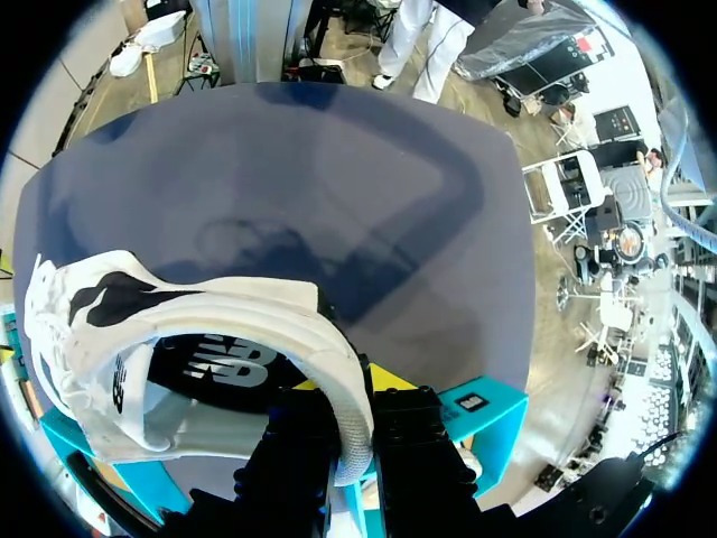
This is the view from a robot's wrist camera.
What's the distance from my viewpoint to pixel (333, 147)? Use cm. Roughly 36.1 centimeters.
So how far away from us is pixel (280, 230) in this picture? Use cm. Roughly 33.9 centimeters.
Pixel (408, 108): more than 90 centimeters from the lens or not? Nope.
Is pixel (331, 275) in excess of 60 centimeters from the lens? Nope.
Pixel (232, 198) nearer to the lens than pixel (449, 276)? Yep.
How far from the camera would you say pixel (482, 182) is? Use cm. Roughly 46.5 centimeters.
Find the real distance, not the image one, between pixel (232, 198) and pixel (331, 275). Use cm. Roughly 19.7 centimeters.
